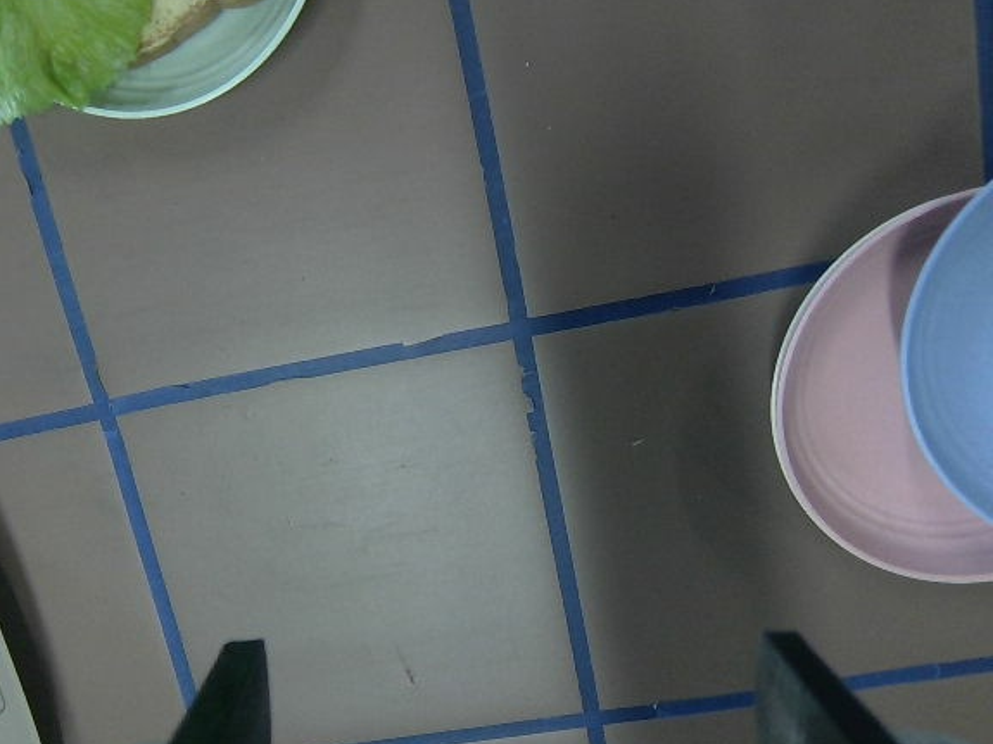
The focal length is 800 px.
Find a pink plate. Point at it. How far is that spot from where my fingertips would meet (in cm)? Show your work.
Where the fingertips would meet: pixel (507, 654), depth ≈ 16.0 cm
Pink plate: pixel (860, 475), depth ≈ 42.3 cm
Forward = object depth - fingertip depth = 42.3 - 16.0 = 26.3 cm
Right of the fingertips ≈ 20.7 cm
Down from the fingertips ≈ 0.0 cm
Total distance = sqrt(forward^2 + right^2 + down^2) = sqrt(26.3^2 + 20.7^2 + 0.0^2) = 33.5 cm
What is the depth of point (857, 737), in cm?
11.2
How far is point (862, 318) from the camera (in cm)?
40.5
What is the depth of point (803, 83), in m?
0.391
